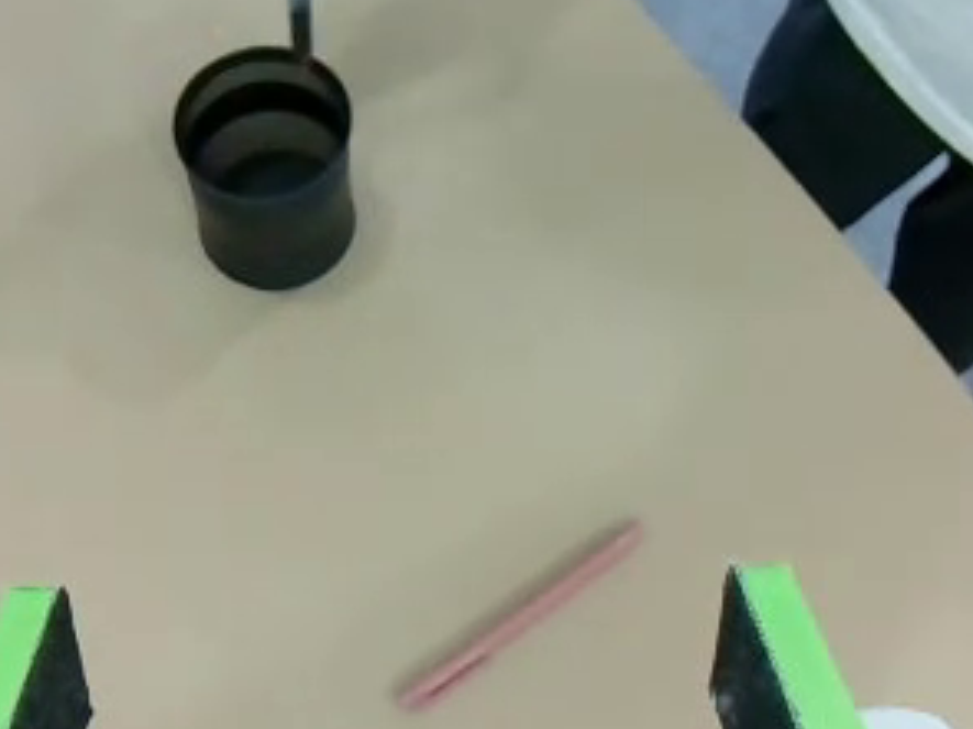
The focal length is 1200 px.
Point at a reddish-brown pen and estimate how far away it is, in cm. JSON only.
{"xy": [519, 611], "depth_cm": 53.4}
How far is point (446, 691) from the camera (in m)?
0.525
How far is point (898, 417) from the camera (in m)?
0.577
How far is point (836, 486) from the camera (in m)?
0.563
